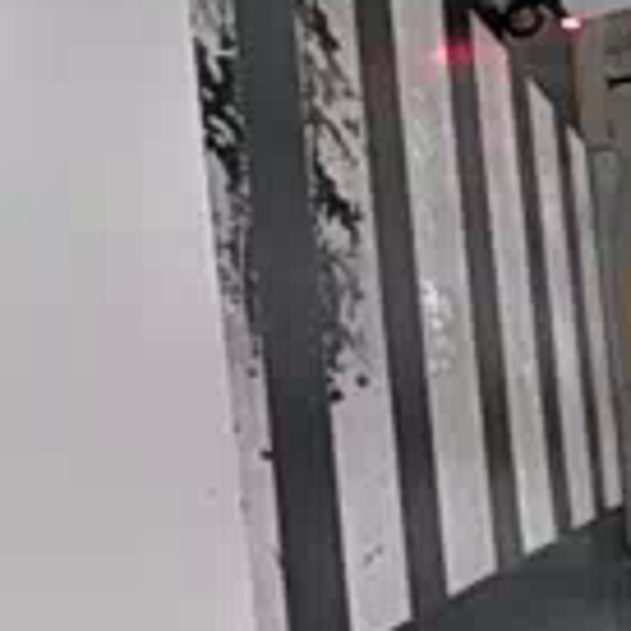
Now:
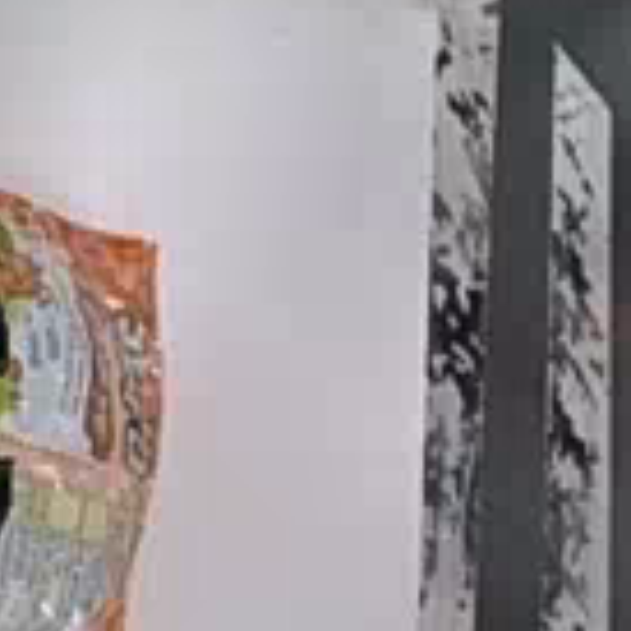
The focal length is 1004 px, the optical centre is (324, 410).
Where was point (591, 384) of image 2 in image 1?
[349, 144]
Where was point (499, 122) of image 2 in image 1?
out of view
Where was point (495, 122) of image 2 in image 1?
out of view
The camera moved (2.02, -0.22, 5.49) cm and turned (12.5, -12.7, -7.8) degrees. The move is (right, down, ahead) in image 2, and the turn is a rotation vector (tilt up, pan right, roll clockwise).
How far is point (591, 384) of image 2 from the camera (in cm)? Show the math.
Same point in image 1: (349, 144)
Lens distortion: small
Corrected for the turn = (349, 144) rotated by (-12.5, 12.7, 7.8) degrees = (594, 385)
Shift in x = 594 - 591 = 3 px, too small to triangulate
Estimated depth ≈ 273.4 cm
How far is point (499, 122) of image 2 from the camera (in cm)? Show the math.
Same point in image 1: out of view, so can't triangulate
Estimated depth ≈ 243.1 cm
